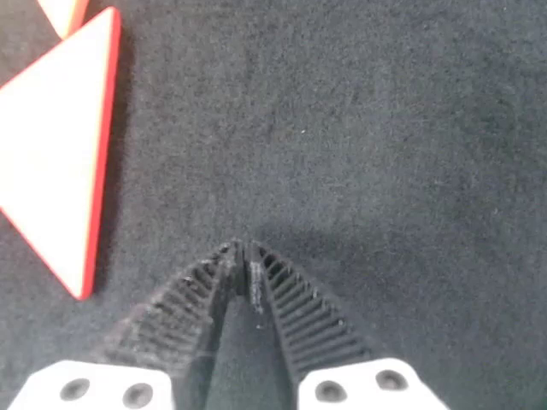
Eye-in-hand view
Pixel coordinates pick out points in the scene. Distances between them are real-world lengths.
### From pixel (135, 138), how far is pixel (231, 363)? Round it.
8 cm

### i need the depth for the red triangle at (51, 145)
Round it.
12 cm

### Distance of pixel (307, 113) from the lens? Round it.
14 cm

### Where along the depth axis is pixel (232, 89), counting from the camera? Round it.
14 cm

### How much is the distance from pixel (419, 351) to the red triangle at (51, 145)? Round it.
14 cm

